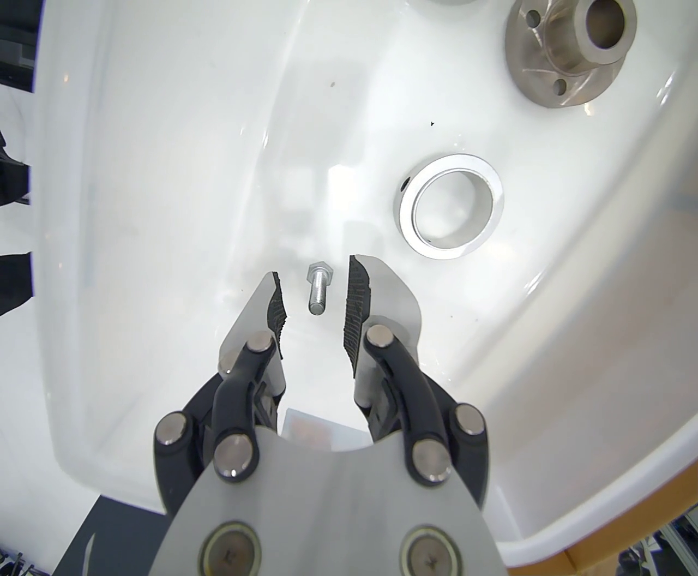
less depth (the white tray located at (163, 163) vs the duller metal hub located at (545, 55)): the duller metal hub
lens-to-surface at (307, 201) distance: 134 millimeters
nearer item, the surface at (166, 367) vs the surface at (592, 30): the surface at (592, 30)
